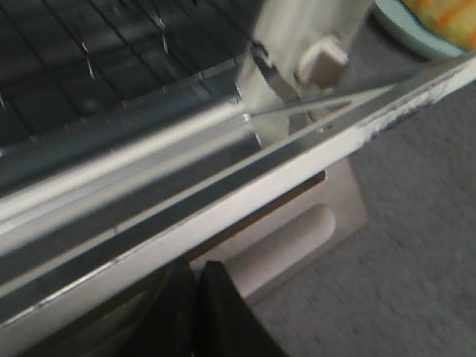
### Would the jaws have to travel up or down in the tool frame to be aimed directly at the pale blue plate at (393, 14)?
up

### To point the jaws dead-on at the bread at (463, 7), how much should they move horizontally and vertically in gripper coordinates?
24.3 cm to the right and 4.6 cm up

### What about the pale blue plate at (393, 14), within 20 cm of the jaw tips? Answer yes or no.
no

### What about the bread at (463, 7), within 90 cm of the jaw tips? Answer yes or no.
yes

